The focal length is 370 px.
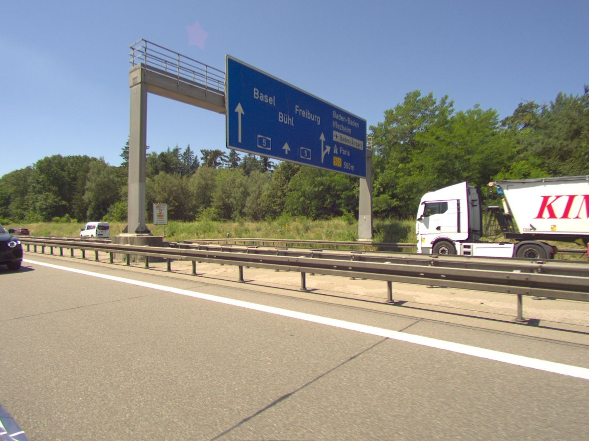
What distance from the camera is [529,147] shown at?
3654 cm

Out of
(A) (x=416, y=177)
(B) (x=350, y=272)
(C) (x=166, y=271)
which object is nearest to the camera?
(B) (x=350, y=272)

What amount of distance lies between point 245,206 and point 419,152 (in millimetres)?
42754

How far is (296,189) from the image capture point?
163ft

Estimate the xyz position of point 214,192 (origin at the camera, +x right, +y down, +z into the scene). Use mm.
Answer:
(-16502, -5687, 74936)

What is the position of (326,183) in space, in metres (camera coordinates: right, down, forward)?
(3.49, -3.97, 40.42)

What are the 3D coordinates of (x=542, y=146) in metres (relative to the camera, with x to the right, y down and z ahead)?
(23.61, -6.88, 36.05)

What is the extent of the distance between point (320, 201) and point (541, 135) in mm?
23262

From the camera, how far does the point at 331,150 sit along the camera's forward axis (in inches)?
985

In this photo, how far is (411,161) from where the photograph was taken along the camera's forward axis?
38.8 metres

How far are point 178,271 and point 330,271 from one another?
5.81 metres

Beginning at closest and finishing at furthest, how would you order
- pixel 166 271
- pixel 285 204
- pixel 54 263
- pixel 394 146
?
pixel 166 271, pixel 54 263, pixel 394 146, pixel 285 204

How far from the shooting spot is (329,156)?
24.8 meters

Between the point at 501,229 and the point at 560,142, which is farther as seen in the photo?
the point at 560,142

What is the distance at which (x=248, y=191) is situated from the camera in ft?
245

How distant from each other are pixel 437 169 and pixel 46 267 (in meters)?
32.1

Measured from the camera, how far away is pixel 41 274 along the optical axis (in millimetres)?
10709

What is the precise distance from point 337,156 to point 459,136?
18317 millimetres

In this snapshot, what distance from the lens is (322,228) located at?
34800 millimetres

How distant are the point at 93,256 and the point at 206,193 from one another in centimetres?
6276

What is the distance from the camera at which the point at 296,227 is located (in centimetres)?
3541

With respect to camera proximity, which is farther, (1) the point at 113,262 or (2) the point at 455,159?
(2) the point at 455,159

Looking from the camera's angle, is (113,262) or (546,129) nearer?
(113,262)
